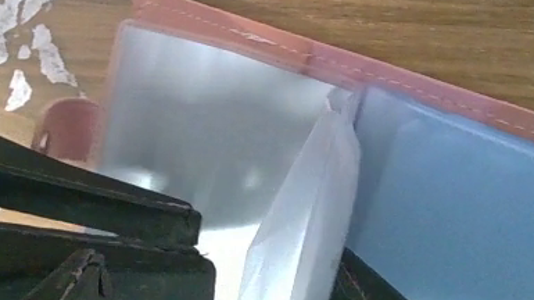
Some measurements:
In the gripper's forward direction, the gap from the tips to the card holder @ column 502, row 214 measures 12mm.
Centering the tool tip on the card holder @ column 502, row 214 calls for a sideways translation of 56mm to the right.
